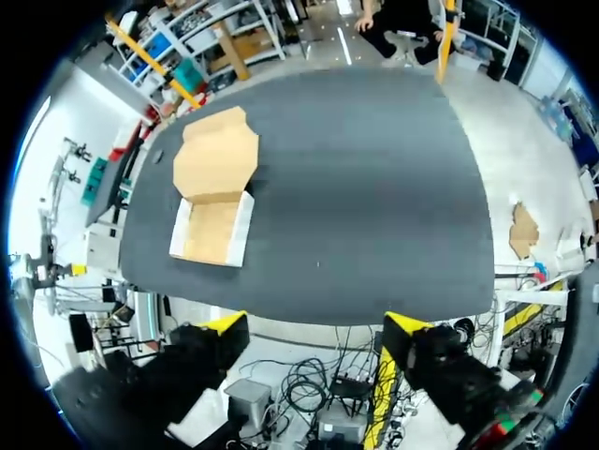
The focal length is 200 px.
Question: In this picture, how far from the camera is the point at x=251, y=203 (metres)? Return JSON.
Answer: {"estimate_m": 0.384}

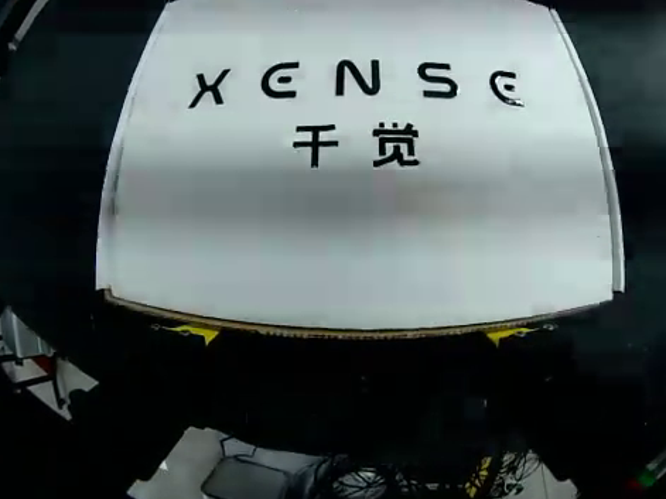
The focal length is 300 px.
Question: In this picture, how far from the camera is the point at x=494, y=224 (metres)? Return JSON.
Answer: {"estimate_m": 0.079}

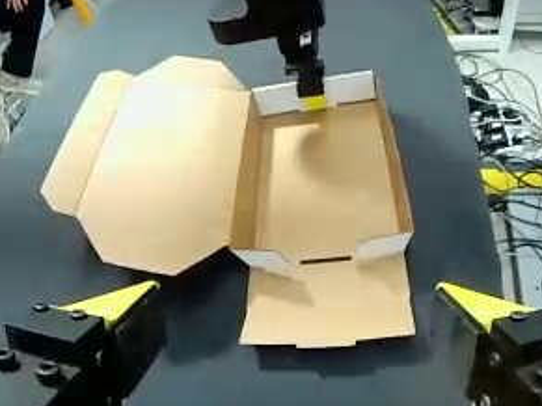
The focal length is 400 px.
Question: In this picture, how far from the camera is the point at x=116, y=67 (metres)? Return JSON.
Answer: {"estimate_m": 0.589}

